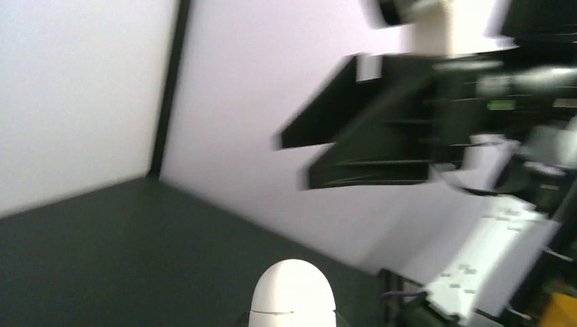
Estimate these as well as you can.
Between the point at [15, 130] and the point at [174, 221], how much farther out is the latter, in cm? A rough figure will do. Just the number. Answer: 16
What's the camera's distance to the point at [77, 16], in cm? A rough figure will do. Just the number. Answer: 56
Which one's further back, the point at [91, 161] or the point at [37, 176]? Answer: point at [91, 161]
